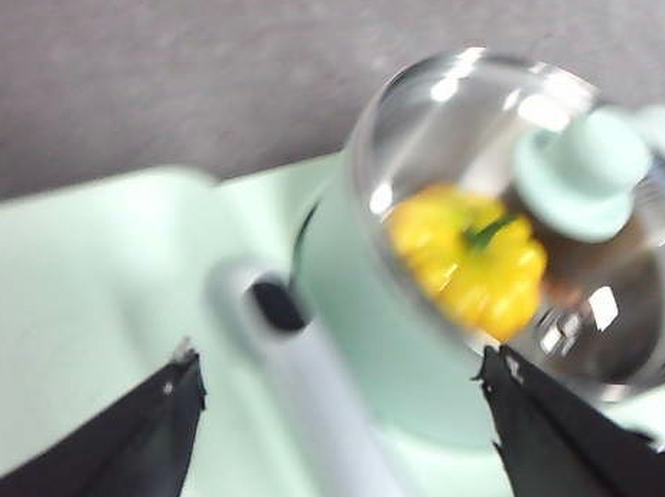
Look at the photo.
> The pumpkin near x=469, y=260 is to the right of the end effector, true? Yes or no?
Yes.
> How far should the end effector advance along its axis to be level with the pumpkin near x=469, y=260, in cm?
15.0 cm.
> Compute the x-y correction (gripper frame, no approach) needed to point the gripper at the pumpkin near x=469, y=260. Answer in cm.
Right by 5.1 cm and down by 4.6 cm.
